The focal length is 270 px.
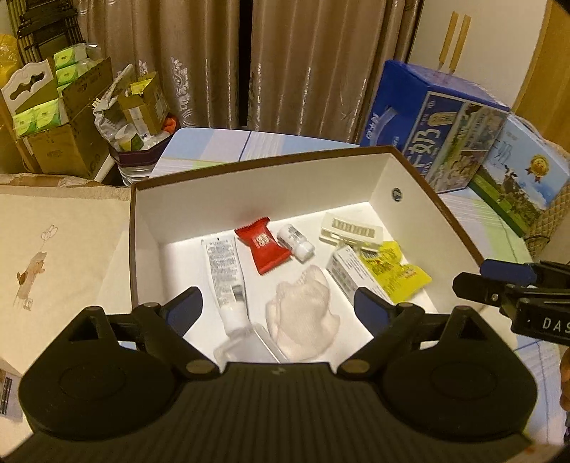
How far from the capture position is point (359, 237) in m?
0.344

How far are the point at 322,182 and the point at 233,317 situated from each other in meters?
0.207

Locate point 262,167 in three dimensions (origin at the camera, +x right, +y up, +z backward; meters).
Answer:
(-0.019, 0.067, -0.296)

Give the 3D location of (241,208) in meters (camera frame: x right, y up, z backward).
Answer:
(-0.047, 0.023, -0.336)

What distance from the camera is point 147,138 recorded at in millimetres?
851

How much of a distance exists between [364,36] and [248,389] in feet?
4.538

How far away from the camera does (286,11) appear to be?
95.7 centimetres

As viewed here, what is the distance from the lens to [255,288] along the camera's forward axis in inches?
12.54

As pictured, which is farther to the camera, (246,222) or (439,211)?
(246,222)

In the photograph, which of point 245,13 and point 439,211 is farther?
point 245,13

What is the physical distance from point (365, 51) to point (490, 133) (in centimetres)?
94.3

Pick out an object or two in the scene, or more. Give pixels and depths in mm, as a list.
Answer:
- flat white carton (351,276): 299 mm
- crumpled white sock (303,317): 256 mm
- white tube (224,271): 315 mm
- red sachet (262,249): 330 mm
- embroidered cloth (53,256): 585 mm
- yellow packet (395,271): 326 mm

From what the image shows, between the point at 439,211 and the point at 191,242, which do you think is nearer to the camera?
the point at 439,211

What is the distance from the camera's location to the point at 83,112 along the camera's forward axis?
0.718 metres

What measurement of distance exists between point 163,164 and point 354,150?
0.331m

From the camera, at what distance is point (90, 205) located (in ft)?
2.372

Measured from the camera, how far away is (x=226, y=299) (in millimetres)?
281

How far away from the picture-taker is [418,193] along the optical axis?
0.319 metres
